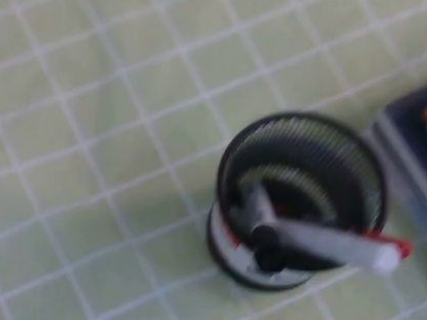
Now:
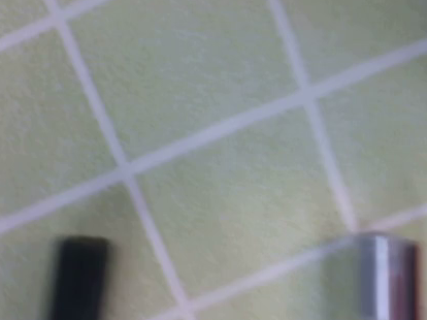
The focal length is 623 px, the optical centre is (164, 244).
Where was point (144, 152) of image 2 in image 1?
[99, 317]
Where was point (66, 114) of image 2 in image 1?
[69, 303]
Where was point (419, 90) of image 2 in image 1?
[203, 291]
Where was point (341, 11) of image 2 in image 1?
[171, 264]
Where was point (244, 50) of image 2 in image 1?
[137, 278]
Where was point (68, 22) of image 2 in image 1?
[71, 270]
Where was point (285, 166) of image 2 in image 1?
out of view
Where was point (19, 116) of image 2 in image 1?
[51, 304]
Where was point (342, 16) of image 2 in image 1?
[172, 266]
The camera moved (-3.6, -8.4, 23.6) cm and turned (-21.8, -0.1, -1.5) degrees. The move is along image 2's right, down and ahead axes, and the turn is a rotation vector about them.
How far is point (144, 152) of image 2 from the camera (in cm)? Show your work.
Same point in image 1: (99, 317)
Lens distortion: small
Corrected for the turn = (99, 317) rotated by (21.8, 0.1, 1.5) degrees = (99, 74)
Parallax in y = 74 - 152 = -78 px
Pixels from centre = 74 - 244 = -170 px
Depth = (focal length × move down - pixels from centre × move ahead) / parallax = (623 × (-8.4) - (-170) × 23.6) / (-78) = (-5233.2 - (-4012)) / (-78) = -1221.2 / (-78) = 15.7 cm
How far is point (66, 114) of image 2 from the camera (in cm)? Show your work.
Same point in image 1: (69, 303)
Lens distortion: small
Corrected for the turn = (69, 303) rotated by (21.8, 0.1, 1.5) degrees = (68, 58)
Parallax in y = 58 - 114 = -56 px
Pixels from centre = 58 - 244 = -186 px
Depth = (focal length × move down - pixels from centre × move ahead) / parallax = (623 × (-8.4) - (-186) × 23.6) / (-56) = (-5233.2 - (-4389.6)) / (-56) = -843.6 / (-56) = 15.1 cm
